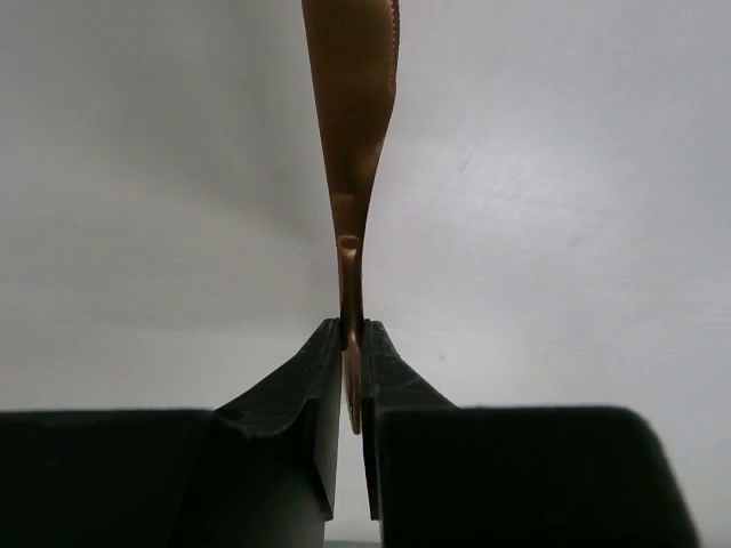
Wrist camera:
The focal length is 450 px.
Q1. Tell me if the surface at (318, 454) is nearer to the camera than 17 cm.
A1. yes

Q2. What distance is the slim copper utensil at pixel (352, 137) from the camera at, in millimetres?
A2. Maybe 127 mm.

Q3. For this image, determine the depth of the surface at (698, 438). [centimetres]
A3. The surface at (698, 438) sits about 26.5 cm away.

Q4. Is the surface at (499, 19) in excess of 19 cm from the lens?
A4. no

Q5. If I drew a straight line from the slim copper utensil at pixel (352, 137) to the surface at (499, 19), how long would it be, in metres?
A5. Looks like 0.051 m.

